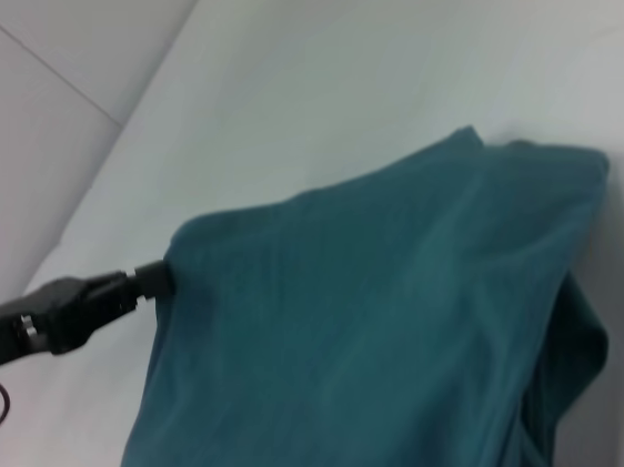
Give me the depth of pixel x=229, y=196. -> 57.6 cm.
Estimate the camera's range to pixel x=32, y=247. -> 88.2 cm.
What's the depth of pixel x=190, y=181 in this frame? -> 66.5 cm.
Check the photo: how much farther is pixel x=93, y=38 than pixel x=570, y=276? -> 72.0 cm.
